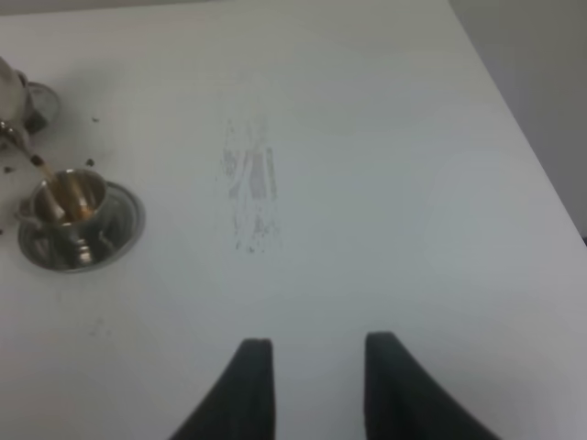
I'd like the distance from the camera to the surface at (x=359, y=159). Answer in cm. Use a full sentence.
As far as I can tell, the surface at (x=359, y=159) is 52.3 cm from the camera.
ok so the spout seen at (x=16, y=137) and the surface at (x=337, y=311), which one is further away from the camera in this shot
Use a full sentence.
Given the spout seen at (x=16, y=137) and the surface at (x=337, y=311), the farther one from the lens is the spout seen at (x=16, y=137).
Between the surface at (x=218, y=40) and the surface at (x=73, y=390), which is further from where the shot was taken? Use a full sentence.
Between the surface at (x=73, y=390) and the surface at (x=218, y=40), the greater distance from the camera belongs to the surface at (x=218, y=40).
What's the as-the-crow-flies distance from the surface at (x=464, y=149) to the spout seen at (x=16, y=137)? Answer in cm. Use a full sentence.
A straight line from the surface at (x=464, y=149) to the spout seen at (x=16, y=137) would be 42.3 cm long.
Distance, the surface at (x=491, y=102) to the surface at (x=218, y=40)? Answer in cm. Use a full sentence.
A string stretched from the surface at (x=491, y=102) to the surface at (x=218, y=40) would measure 31.1 cm.
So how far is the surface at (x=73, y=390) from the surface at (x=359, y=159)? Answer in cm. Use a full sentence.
A string stretched from the surface at (x=73, y=390) to the surface at (x=359, y=159) would measure 31.0 cm.
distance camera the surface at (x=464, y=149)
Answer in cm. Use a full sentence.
Looking through the camera, the surface at (x=464, y=149) is about 53.3 cm away.
